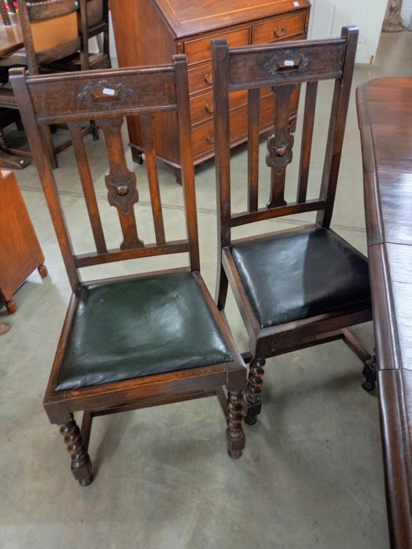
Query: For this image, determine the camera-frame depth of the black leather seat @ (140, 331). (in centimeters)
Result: 142.3 cm
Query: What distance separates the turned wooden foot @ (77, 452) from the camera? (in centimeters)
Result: 147.9 cm
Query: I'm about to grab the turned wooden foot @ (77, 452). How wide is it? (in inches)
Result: 1.7 in
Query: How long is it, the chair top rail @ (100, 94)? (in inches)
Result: 15.2 in
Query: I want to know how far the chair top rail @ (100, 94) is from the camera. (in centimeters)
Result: 135.6 cm
